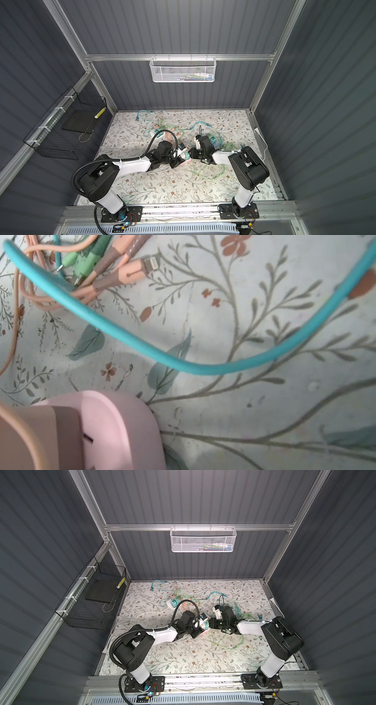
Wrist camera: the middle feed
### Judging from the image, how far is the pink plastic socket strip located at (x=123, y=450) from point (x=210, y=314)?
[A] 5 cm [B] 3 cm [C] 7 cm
C

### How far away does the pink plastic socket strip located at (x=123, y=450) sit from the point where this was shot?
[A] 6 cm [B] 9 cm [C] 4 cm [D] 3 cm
B

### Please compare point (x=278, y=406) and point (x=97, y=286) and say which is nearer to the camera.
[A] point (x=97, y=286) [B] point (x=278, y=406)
B

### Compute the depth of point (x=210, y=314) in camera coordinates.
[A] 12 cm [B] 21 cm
A

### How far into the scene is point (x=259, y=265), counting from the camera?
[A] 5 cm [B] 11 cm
B

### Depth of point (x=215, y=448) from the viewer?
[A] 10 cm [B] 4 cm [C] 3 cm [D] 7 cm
A

